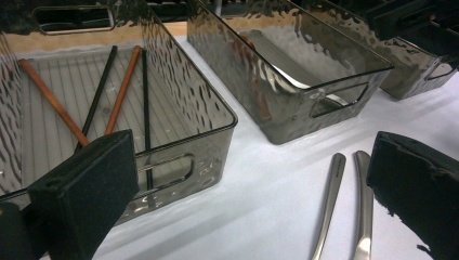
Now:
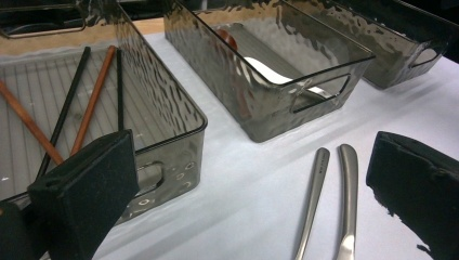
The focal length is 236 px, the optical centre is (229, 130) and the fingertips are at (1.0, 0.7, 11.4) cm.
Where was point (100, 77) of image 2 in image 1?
[126, 75]
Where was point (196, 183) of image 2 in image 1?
[218, 179]
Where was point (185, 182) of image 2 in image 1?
[209, 177]
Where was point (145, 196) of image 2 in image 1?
[172, 188]
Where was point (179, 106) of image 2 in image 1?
[207, 104]
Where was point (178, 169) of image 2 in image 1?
[205, 163]
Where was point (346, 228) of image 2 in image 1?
[362, 231]
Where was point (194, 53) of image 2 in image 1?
[216, 56]
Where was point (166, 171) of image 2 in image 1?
[195, 164]
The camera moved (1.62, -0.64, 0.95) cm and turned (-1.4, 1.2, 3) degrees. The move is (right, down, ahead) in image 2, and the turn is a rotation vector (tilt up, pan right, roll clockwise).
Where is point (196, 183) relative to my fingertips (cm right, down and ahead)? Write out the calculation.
Match in image 1: (218, 179)
Lens distortion: small
Corrected for the turn = (218, 179) rotated by (1.4, -1.2, -3) degrees = (216, 174)
Disparity in x = 216 - 196 = 20 px
Pixels from centre = 216 - 229 = -13 px
Depth = (focal length · move right - pixels from centre · move ahead) / disparity = (236 · 1.62 - (-13) · 0.95) / 20 = (382.32 - (-12.35)) / 20 = 394.67 / 20 = 19.7 cm
Right of the camera = (x - centre x) · depth / focal length = (196 - 229) · 19.7 / 236 = -2.8 cm
Down from the camera = (y - centre y) · depth / focal length = (183 - 130) · 19.7 / 236 = 4.4 cm
From the fingertips = (right, down, depth) - fingertips = (-2.8, 4.4, 19.7) - (1.0, 0.7, 11.4) = (-3.8, 3.7, 8.3) cm
If I closed now, would that point be between the fingertips? no
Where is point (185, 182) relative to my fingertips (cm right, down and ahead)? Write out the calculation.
Match in image 1: (209, 177)
Lens distortion: small
Corrected for the turn = (209, 177) rotated by (1.4, -1.2, -3) degrees = (206, 172)
Disparity in x = 206 - 185 = 21 px
Pixels from centre = 206 - 229 = -23 px
Depth = (focal length · move right - pixels from centre · move ahead) / disparity = (236 · 1.62 - (-23) · 0.95) / 21 = (382.32 - (-21.85)) / 21 = 404.17 / 21 = 19.2 cm
Right of the camera = (x - centre x) · depth / focal length = (185 - 229) · 19.2 / 236 = -3.6 cm
Down from the camera = (y - centre y) · depth / focal length = (182 - 130) · 19.2 / 236 = 4.2 cm
From the fingertips = (right, down, depth) - fingertips = (-3.6, 4.2, 19.2) - (1.0, 0.7, 11.4) = (-4.6, 3.5, 7.8) cm
If I closed now, would that point be between the fingertips? no
